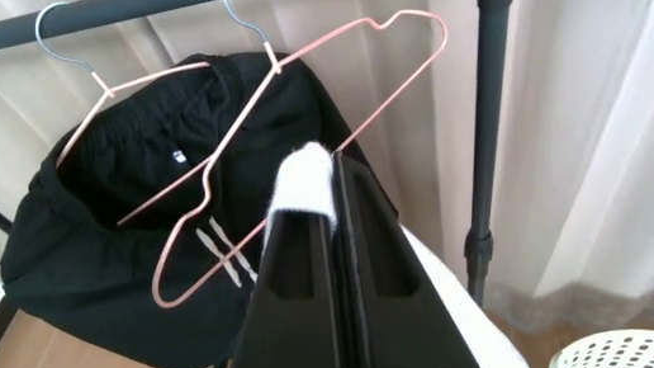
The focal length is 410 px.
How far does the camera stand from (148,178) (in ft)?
1.710

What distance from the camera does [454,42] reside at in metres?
0.568

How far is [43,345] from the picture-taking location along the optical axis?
1519 millimetres

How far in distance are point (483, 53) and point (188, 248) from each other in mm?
379

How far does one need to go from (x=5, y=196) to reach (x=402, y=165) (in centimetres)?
103.6

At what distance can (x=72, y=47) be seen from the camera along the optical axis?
661mm

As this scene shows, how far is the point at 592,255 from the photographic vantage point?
3.233ft

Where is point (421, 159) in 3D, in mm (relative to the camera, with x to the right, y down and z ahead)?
(169, -45, 766)

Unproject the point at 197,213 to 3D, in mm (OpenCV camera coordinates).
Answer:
(-158, 36, 494)

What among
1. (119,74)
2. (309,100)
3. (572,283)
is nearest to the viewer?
(309,100)

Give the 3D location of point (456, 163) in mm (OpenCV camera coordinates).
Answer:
(227, -37, 748)

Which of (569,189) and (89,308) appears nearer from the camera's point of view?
(89,308)

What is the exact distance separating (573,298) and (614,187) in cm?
50.6

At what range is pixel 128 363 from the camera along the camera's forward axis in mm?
1435

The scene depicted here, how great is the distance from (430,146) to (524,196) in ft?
0.918

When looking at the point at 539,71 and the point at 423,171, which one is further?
the point at 423,171

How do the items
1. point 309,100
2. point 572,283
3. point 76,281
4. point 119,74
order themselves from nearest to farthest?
1. point 76,281
2. point 309,100
3. point 119,74
4. point 572,283

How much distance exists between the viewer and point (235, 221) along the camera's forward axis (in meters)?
0.550

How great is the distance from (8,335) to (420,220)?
1.711 meters

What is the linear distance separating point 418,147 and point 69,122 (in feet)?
2.240

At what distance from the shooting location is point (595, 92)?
62.5cm

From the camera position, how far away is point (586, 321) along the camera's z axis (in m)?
1.221
